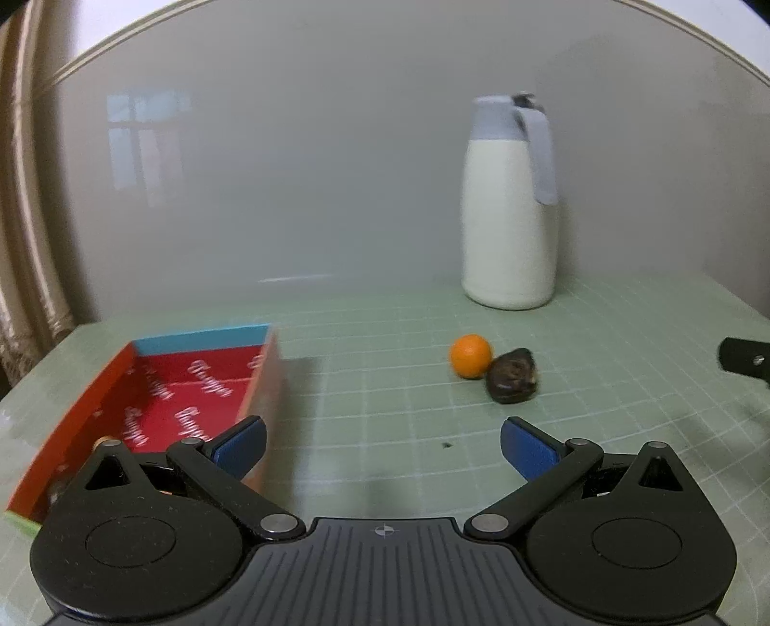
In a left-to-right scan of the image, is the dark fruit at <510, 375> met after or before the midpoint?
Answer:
after
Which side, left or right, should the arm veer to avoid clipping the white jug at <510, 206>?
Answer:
left
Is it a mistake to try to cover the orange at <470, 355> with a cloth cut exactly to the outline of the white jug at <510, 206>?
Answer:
no
